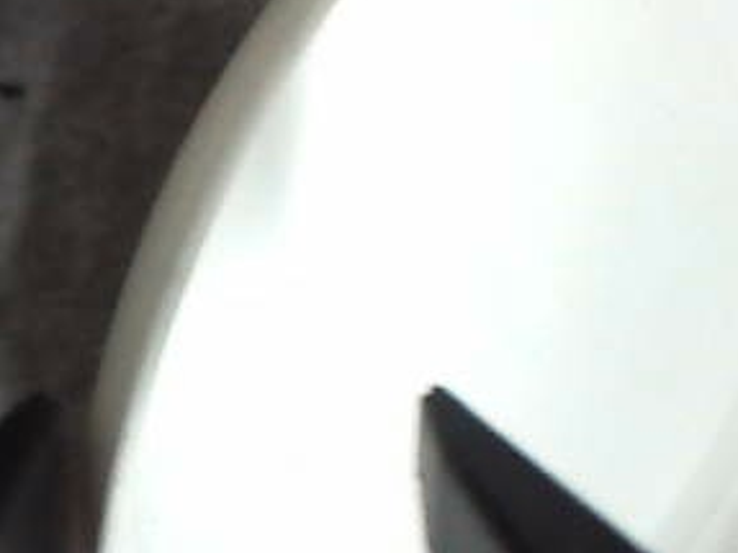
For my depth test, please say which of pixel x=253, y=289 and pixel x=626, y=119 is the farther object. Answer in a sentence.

From the camera's viewpoint, the farther of pixel x=253, y=289 and pixel x=626, y=119 is pixel x=626, y=119.

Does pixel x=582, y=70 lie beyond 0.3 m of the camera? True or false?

False

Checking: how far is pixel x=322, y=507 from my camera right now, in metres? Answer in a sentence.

From where the picture was taken, pixel x=322, y=507 is about 0.181 m away.

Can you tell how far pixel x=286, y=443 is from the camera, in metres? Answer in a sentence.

The camera is separated from pixel x=286, y=443 by 0.170 m.

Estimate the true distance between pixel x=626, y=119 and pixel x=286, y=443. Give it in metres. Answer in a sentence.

The real-world distance between pixel x=626, y=119 and pixel x=286, y=443 is approximately 0.077 m.

